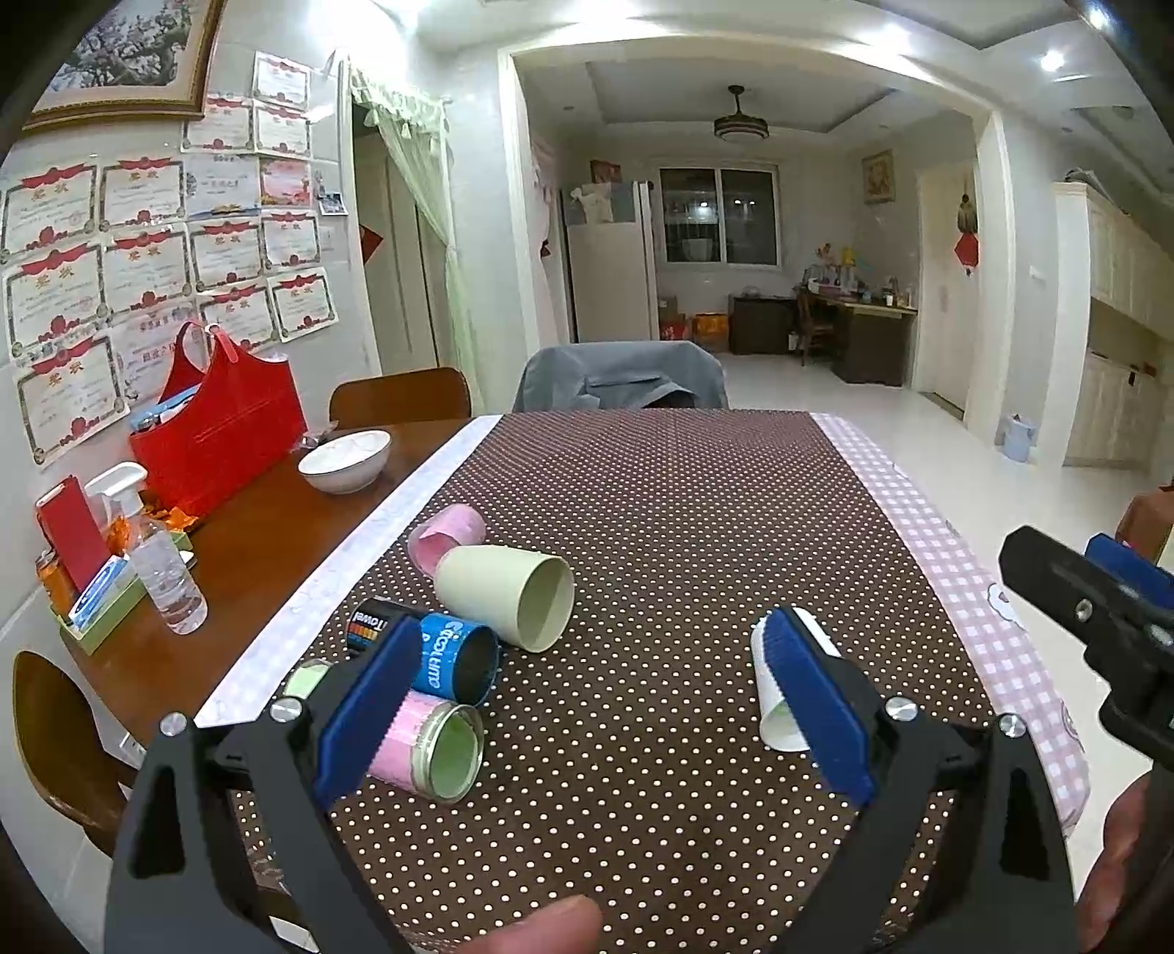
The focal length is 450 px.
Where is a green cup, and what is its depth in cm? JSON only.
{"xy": [503, 588], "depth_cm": 32.4}
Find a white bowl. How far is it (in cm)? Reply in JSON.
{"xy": [336, 472], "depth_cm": 60.7}
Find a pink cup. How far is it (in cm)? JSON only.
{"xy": [458, 525], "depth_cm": 43.9}
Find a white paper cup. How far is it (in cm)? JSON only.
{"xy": [780, 733], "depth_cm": 25.5}
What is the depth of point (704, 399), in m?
1.035
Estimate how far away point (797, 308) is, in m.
4.041
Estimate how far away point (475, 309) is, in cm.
227.8
